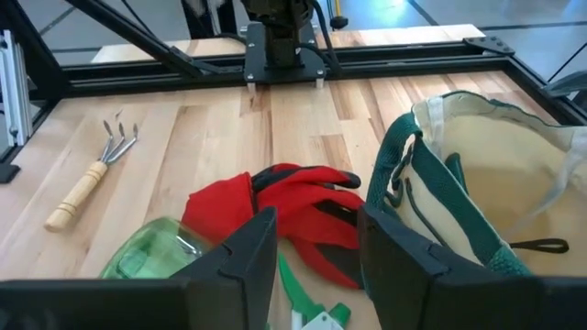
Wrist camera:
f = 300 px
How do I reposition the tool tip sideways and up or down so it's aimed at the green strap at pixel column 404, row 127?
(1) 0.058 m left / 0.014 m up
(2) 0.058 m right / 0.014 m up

(2)

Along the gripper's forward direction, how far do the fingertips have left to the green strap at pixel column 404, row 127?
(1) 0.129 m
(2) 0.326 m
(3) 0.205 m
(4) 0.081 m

(4)

